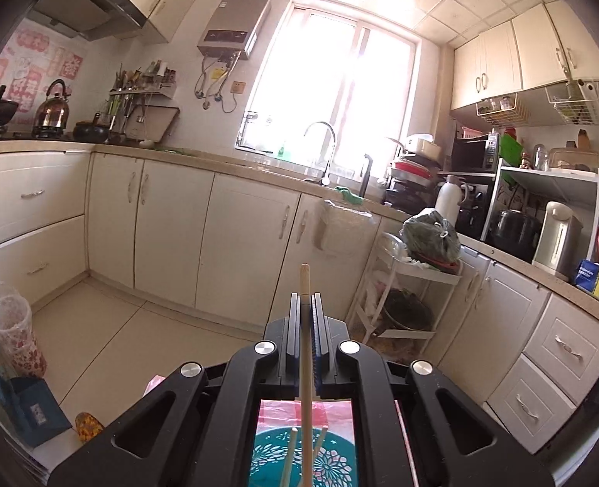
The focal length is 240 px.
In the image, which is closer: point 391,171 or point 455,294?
point 455,294

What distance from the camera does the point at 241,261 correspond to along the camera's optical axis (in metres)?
1.006

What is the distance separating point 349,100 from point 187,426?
5.686 feet

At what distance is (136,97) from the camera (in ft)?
3.592

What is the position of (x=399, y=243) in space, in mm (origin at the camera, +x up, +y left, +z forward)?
(-1, -360, 805)

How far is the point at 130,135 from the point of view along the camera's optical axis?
1121 mm

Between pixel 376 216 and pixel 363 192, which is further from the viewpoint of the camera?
pixel 363 192

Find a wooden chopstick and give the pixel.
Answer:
(305,360)

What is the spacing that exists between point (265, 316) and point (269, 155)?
3.147 ft

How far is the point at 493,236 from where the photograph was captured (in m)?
0.852

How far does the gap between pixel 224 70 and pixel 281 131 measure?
590mm

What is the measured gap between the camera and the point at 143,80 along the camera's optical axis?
3.456 ft

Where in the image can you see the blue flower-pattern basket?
(332,464)

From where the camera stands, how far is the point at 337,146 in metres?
1.470

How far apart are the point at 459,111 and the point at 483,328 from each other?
1.421m

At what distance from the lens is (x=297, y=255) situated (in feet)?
3.306

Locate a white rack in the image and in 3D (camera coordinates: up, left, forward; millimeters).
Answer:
(426,271), at (-104, -465, 777)

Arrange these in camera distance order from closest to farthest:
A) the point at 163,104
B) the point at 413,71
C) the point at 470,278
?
1. the point at 470,278
2. the point at 163,104
3. the point at 413,71

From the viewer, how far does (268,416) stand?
312 millimetres

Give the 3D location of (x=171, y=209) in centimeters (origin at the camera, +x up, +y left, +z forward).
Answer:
(14.5, 55.9, 92.4)
